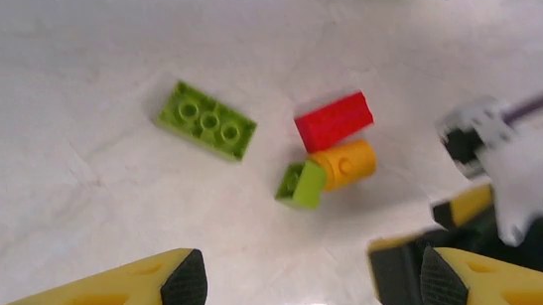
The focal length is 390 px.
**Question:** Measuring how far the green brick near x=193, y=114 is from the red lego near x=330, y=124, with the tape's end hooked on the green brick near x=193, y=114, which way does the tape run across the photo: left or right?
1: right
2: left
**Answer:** 1

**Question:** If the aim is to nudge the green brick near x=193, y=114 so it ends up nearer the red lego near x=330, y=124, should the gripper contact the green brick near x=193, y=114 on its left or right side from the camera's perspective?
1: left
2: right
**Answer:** 1

